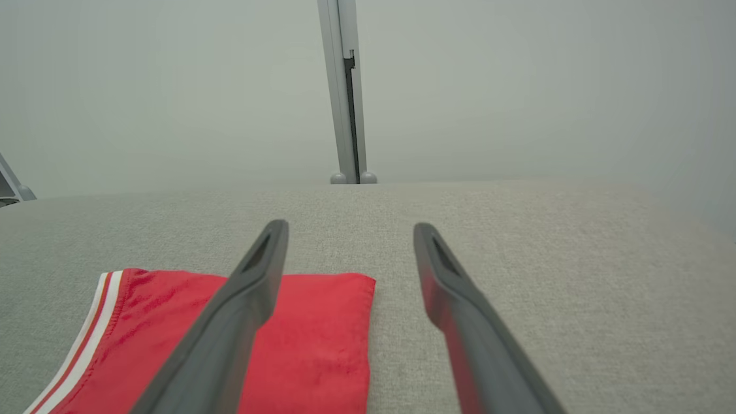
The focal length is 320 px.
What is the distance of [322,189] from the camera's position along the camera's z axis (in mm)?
439

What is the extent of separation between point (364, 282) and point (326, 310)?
3.9cm

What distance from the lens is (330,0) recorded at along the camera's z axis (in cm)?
57.1

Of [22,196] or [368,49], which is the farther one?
[22,196]

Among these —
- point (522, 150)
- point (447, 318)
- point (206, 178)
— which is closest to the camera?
point (447, 318)

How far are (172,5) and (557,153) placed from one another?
2.683ft

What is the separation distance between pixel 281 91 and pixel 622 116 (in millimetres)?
667

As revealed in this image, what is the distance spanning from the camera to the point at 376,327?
23.2 cm

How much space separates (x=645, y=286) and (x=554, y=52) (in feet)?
1.551

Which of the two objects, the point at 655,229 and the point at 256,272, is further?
the point at 655,229

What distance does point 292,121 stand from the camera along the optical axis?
691 mm

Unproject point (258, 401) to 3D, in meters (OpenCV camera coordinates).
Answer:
(-0.059, 0.105, 0.166)

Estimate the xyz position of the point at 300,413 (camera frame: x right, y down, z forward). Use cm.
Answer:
(-3.5, 10.8, 16.1)

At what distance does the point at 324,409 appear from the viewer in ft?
0.534

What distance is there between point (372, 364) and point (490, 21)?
588 mm

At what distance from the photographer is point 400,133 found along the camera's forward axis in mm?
682

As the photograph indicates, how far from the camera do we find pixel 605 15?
533mm

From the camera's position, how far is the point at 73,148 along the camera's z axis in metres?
0.785

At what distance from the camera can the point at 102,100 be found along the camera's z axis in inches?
27.91

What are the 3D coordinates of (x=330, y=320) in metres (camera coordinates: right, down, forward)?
(-0.026, 0.076, 0.211)

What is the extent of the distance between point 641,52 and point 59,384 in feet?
2.806

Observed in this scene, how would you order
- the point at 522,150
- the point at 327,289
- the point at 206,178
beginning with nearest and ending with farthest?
the point at 327,289 < the point at 522,150 < the point at 206,178

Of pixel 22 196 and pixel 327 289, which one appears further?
pixel 22 196
